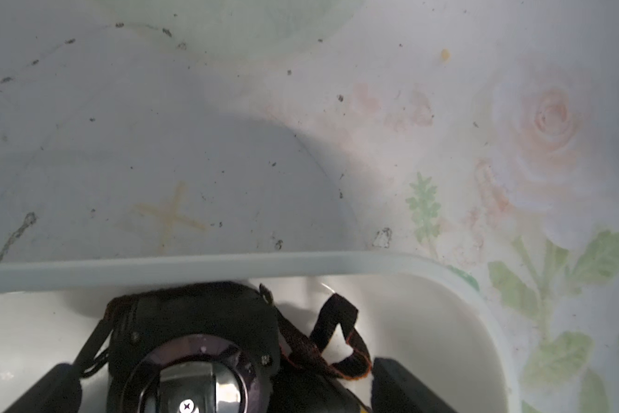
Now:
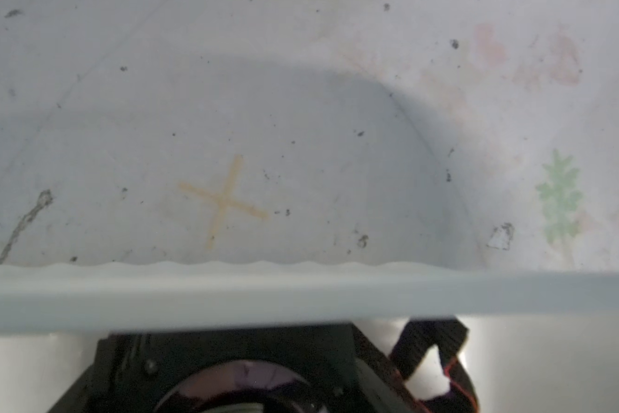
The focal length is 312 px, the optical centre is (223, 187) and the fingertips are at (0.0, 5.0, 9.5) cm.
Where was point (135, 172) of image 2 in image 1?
[101, 197]
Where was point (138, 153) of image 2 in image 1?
[104, 182]
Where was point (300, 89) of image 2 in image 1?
[227, 132]
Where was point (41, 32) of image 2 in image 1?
[28, 93]
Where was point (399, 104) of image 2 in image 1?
[301, 142]
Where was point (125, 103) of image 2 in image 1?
[94, 145]
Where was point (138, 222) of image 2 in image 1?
[104, 235]
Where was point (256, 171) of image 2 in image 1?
[195, 194]
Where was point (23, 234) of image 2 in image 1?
[12, 247]
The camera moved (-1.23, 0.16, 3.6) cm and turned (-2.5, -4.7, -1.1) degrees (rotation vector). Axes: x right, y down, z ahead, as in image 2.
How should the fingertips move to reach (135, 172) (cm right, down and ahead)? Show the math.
In image 1: (101, 197)
Lens distortion: small
Without the rotation = (101, 197) rotated by (2.5, 4.7, 1.1) degrees = (130, 181)
Shift in y = 181 − 172 = 9 px, too small to triangulate
Depth by eye ≈ 10.2 cm
Right of the camera = (x − centre x) × depth ÷ focal length = (135 − 223) × 10.2 ÷ 312 = -2.9 cm
Down from the camera = (y − centre y) × depth ÷ focal length = (172 − 187) × 10.2 ÷ 312 = -0.5 cm
Offset = (right, down, depth) − fingertips = (-2.9, -0.5, 10.2) − (0.0, 5.0, 9.5) = (-2.9, -5.5, 0.7) cm
Between the fingers? no
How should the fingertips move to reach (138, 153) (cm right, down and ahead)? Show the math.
In image 1: (104, 182)
Lens distortion: small, but non-square pixels can throw off triangulation
Depth by eye ≈ 10.2 cm
Right of the camera = (x − centre x) × depth ÷ focal length = (138 − 223) × 10.2 ÷ 312 = -2.8 cm
Down from the camera = (y − centre y) × depth ÷ focal length = (153 − 187) × 10.2 ÷ 312 = -1.1 cm
Offset = (right, down, depth) − fingertips = (-2.8, -1.1, 10.2) − (0.0, 5.0, 9.5) = (-2.8, -6.1, 0.7) cm
Between the fingers? no
